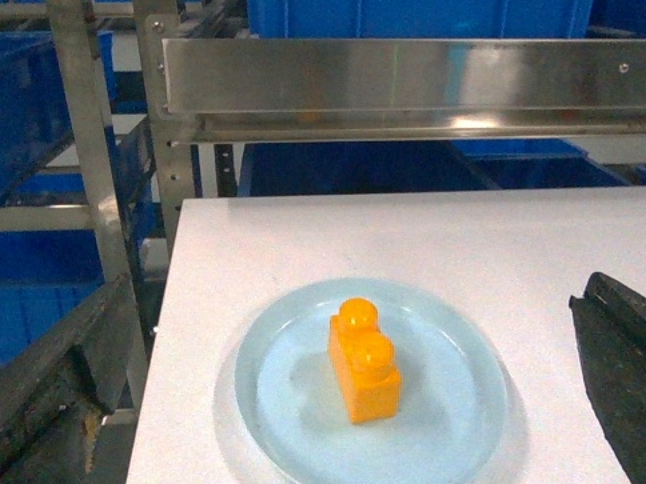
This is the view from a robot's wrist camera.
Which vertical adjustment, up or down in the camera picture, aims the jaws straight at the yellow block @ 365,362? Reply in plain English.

In the camera picture, the jaws need to travel toward the yellow block @ 365,362 by going down.

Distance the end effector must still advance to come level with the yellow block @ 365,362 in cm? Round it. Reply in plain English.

Ignoring sideways offset, the yellow block @ 365,362 is ahead of the fingertips along the gripper's axis by 15 cm.

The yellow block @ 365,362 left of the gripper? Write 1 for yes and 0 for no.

0

